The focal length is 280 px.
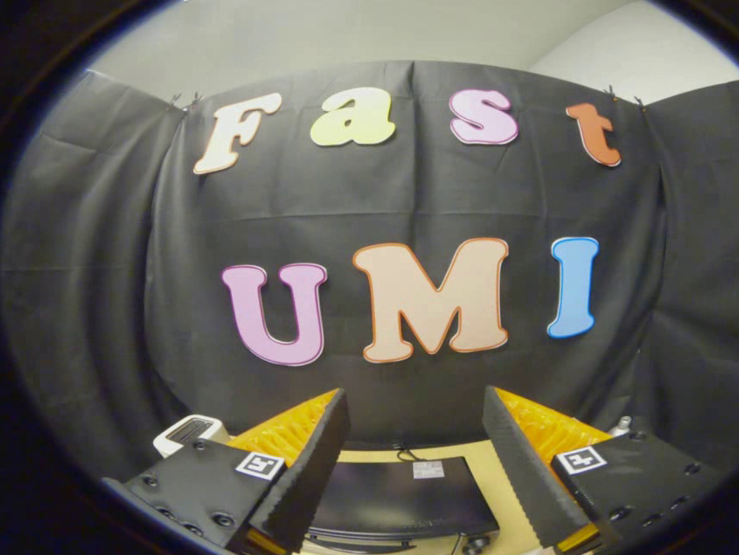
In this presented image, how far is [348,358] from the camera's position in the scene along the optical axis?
2.146ft

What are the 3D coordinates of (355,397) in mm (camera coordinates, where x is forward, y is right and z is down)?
(655, -46, 342)

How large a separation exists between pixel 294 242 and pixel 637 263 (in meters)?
0.98

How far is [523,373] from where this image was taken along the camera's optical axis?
612 mm

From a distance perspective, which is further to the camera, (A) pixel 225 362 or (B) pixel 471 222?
(A) pixel 225 362

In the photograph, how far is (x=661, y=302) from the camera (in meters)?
0.55

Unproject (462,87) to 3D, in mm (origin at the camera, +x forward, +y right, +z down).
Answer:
(636, 242, -663)

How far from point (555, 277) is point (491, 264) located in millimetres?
187

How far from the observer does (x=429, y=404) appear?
635 mm

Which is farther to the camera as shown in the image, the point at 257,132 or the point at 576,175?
the point at 257,132

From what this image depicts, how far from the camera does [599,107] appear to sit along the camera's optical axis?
579 millimetres

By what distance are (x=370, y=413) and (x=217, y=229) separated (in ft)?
2.26

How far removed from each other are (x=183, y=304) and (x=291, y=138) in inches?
24.49

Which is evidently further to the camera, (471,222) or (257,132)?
(257,132)

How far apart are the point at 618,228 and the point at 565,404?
63.0 cm

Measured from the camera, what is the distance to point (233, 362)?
2.284 ft

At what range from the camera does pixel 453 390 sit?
0.63 m

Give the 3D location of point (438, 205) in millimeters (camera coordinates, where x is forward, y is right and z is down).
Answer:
(631, 157, -193)

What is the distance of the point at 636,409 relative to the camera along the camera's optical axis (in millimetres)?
548

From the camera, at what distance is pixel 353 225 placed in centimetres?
65.0

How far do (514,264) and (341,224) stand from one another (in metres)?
0.42
